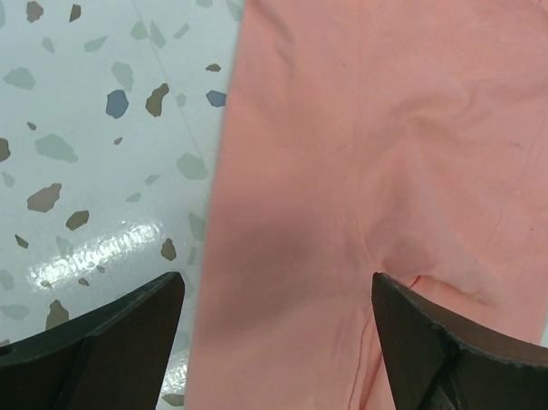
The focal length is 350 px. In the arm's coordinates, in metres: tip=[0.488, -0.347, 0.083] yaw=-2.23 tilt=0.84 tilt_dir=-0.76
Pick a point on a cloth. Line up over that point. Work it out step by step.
Cloth: pixel (399, 142)
Spot straight below the gripper: (268, 260)
Gap right in the picture ≈ 0.081 m
Gap up in the picture ≈ 0.072 m
Picture right, in the arm's axes = (cos(yaw), sin(yaw)) = (cos(-2.23), sin(-2.23)) = (-0.612, -0.790)
Picture up, in the arm's axes = (-sin(yaw), cos(yaw)) = (0.790, -0.612)
Move = gap right · picture right + gap up · picture up = 0.081 · (-0.612, -0.790) + 0.072 · (0.790, -0.612) = (0.007, -0.108) m
Target = tip + move = (0.488, -0.347) + (0.007, -0.108) = (0.495, -0.455) m
Distance to move = √(0.007² + (-0.108)²) = 0.108 m
Already lined up (within 0.02 m)? 0.108 ≥ 0.02, so no
